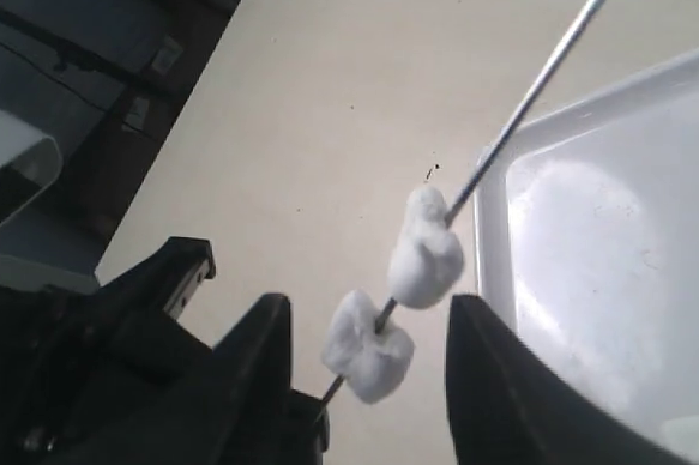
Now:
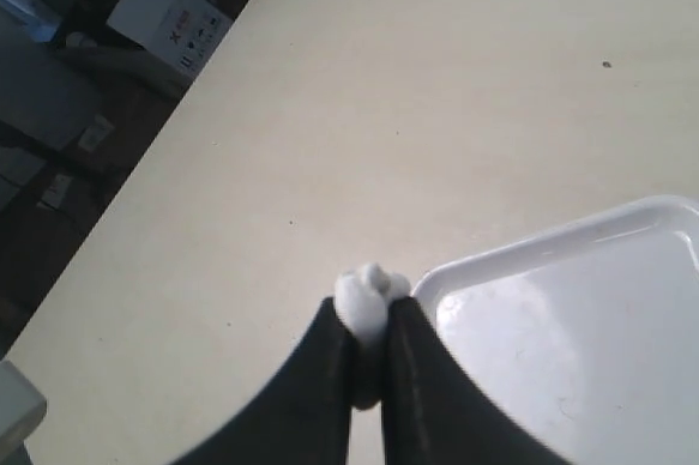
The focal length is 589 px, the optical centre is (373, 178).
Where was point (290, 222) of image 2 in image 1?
[352, 108]
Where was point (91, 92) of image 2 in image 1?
[159, 15]
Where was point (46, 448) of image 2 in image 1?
hidden
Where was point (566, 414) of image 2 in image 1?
[648, 265]
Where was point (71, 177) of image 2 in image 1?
[149, 100]
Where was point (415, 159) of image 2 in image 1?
[479, 27]
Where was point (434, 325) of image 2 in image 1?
[503, 194]
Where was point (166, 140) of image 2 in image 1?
[228, 45]
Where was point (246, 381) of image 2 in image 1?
[317, 261]
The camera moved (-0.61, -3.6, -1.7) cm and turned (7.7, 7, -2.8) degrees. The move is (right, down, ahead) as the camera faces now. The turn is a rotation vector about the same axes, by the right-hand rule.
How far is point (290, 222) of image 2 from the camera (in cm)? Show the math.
In image 1: (352, 108)
Lens distortion: small
Without the rotation = (352, 108) rotated by (-7.7, -7, 2.8) degrees = (281, 184)
Parallax in y = 184 − 222 = -38 px
Pixels from centre = 184 − 178 = 6 px
Depth = (focal length × move down − pixels from centre × move ahead) / parallax = (589 × (-3.6) − 6 × (-1.7)) / (-38) = (-2120.4 − (-10.2)) / (-38) = -2110.2 / (-38) = 55.5 cm
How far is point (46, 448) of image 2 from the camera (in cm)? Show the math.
In image 1: hidden, so can't triangulate
Depth by eye ≈ 62.9 cm
